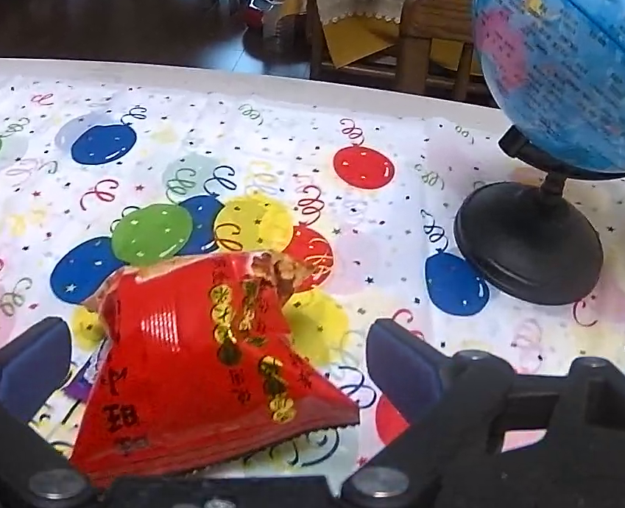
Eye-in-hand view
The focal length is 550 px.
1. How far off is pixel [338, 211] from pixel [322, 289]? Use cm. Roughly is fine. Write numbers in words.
Six centimetres.
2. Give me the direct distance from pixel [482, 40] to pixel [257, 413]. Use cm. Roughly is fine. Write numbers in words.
Eighteen centimetres.
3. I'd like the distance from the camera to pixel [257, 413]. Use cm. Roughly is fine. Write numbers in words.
Eighteen centimetres.
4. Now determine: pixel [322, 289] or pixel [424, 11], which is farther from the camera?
Pixel [424, 11].
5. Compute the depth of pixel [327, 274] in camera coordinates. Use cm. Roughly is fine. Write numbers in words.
Twenty-eight centimetres.
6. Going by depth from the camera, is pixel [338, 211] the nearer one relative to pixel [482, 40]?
No.
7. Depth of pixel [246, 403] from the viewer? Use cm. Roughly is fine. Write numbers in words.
Seventeen centimetres.
